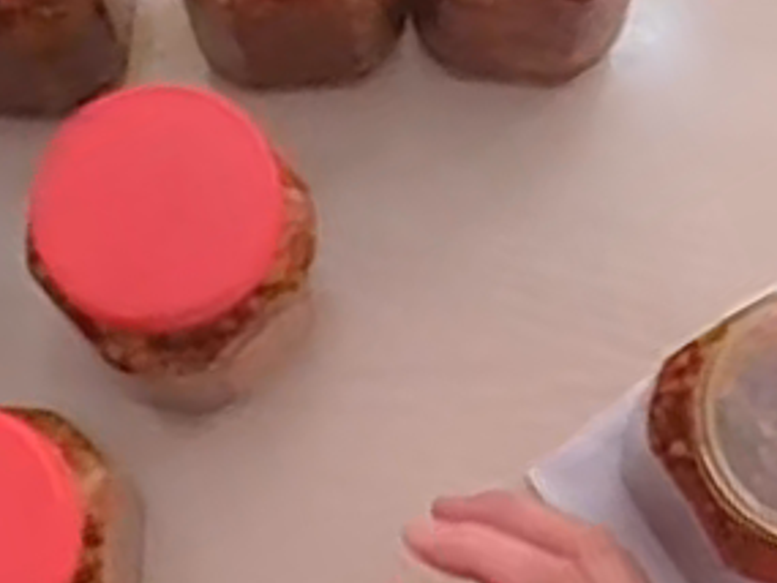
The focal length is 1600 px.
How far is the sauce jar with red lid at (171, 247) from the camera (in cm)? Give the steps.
Opposite edges: (171, 83), (171, 409)
Actual size ~ 10.4 cm
Apparent size = 409 - 83 = 326 px
Depth = focal length * actual size / apparent size = 1600 * 10.4 / 326 = 51.0 cm
